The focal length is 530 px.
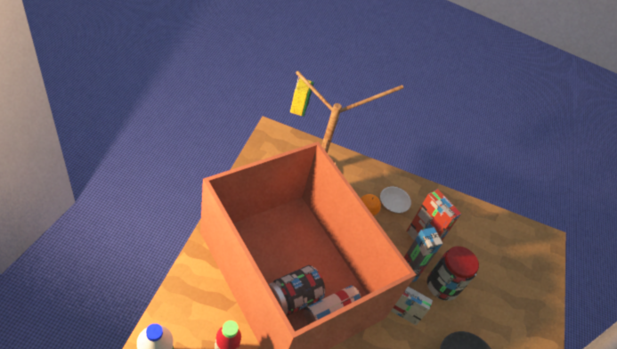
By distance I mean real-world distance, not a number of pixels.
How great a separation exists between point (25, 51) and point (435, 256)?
133.2 cm

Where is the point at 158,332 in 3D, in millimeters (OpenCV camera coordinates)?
(-278, 293, 994)

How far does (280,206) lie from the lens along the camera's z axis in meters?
1.43

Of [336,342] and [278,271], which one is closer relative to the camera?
[336,342]

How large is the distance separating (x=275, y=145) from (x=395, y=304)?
58.0cm

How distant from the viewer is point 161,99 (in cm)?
271.1

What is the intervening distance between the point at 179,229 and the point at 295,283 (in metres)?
1.18

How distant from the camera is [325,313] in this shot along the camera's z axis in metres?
1.20

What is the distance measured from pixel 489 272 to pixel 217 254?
71.9cm

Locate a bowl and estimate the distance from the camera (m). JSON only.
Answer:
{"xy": [395, 199], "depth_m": 1.511}

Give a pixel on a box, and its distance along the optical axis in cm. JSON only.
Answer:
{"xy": [412, 305], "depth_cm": 123.4}

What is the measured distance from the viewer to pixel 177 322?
1.18 meters

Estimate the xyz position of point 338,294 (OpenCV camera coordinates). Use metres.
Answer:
(0.071, 0.279, 1.239)

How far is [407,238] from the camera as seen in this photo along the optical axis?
144.0cm

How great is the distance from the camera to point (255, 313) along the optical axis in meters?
1.14

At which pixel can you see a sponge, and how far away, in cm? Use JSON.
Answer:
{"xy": [301, 98], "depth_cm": 142.9}

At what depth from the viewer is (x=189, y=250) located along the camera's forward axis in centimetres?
129.9

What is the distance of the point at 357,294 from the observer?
1.24 meters

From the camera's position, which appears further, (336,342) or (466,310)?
(466,310)
